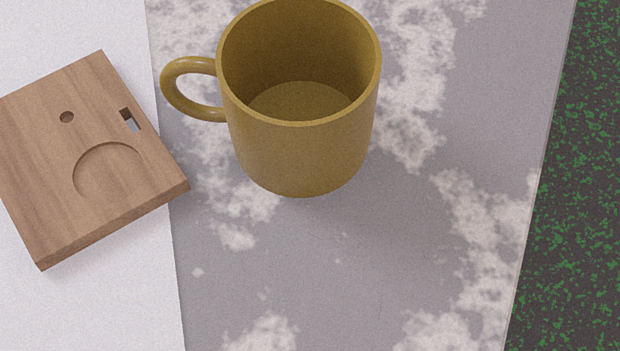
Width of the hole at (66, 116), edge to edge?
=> 1cm
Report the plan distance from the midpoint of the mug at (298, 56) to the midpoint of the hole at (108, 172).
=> 12cm
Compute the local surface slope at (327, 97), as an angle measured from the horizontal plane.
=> 0°
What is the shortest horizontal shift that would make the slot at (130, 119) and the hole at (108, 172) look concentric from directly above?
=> 4cm
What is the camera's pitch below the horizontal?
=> 61°
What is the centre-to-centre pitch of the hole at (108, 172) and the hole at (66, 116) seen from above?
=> 5cm
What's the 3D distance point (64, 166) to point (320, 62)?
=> 17cm
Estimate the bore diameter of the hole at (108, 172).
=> 4cm
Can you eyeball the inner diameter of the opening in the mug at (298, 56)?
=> 8cm
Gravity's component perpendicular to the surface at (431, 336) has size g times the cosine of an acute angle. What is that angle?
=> 0°
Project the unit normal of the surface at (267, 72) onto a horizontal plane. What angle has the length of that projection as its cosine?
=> 3°
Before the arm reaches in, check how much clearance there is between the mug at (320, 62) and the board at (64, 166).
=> 2cm
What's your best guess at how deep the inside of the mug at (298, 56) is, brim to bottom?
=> 8cm
